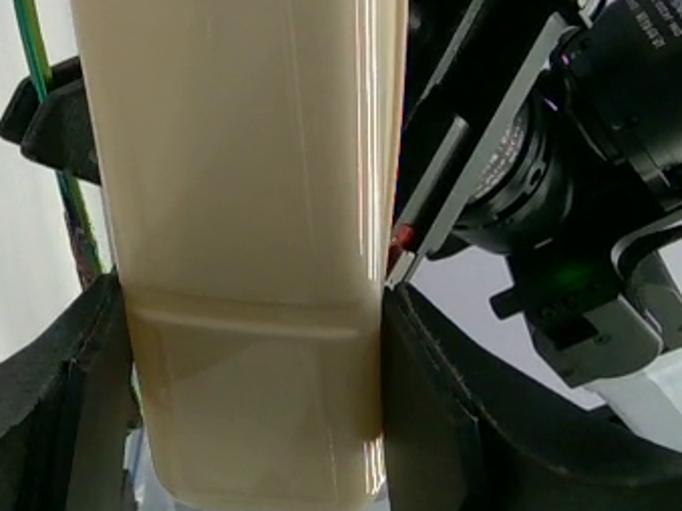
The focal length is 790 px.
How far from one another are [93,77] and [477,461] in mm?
69

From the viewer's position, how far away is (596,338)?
302 mm

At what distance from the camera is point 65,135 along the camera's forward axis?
0.14 metres

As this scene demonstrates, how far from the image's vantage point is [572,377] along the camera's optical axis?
0.32 meters

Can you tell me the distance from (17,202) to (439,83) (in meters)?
0.31

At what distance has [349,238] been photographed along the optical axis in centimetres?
11.7

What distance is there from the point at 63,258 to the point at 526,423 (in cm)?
48.2

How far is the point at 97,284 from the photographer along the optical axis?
5.19 inches

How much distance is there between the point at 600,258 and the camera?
288mm

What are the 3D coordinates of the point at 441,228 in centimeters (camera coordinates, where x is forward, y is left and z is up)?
(19.9, -2.5, 0.7)

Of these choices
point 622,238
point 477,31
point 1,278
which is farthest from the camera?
point 1,278

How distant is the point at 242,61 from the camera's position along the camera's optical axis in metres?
0.10

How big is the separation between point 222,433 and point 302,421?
0.01 metres

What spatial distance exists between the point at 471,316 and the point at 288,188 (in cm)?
75.1

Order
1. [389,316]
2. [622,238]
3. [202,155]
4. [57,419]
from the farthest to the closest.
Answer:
[622,238] > [389,316] > [202,155] > [57,419]

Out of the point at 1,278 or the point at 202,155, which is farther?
the point at 1,278

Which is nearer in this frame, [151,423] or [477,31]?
[151,423]

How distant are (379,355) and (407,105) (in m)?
0.07

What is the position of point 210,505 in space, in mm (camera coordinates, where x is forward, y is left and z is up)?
(145, 24, -45)

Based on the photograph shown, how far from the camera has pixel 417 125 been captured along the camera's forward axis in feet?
0.61

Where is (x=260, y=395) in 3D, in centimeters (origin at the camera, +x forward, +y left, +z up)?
(12.9, 1.3, -2.2)

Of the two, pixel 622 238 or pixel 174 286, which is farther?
pixel 622 238

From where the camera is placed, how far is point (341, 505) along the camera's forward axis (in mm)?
142
